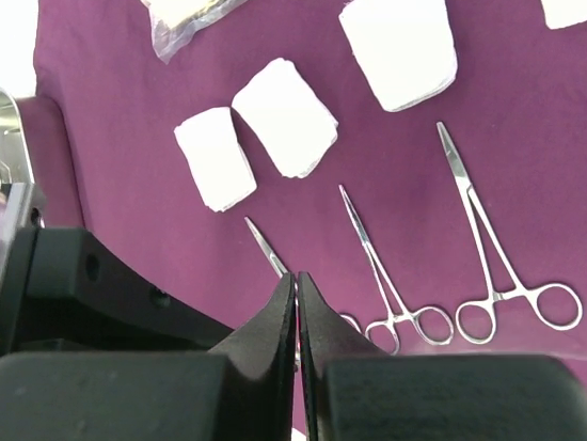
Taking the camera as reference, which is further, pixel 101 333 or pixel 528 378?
pixel 101 333

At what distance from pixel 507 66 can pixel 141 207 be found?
0.308 meters

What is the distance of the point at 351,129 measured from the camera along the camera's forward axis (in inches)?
10.75

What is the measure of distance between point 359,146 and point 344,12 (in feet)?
0.266

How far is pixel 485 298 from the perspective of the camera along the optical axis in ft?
0.830

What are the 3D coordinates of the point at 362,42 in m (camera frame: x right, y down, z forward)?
(0.041, -0.107, 0.249)

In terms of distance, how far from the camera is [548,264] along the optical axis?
0.764ft

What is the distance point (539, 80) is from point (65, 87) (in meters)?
0.392

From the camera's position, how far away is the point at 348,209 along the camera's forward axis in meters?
0.284

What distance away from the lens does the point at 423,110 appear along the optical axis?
25.0 centimetres

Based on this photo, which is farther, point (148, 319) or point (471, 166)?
point (471, 166)

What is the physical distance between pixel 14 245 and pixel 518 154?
238 mm

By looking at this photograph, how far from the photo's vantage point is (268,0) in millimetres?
281

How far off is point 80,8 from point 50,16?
43 mm

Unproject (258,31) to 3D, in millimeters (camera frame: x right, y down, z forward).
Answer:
(-24, -131, 289)

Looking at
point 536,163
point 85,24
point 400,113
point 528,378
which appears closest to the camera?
point 528,378

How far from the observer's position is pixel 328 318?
103mm

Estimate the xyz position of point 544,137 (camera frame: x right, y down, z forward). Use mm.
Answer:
(137, -45, 222)

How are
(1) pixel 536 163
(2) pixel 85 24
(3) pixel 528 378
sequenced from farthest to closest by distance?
(2) pixel 85 24, (1) pixel 536 163, (3) pixel 528 378

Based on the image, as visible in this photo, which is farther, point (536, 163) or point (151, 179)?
point (151, 179)

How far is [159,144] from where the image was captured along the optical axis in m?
0.353

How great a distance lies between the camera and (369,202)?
0.277m

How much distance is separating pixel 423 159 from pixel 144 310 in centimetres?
18.9
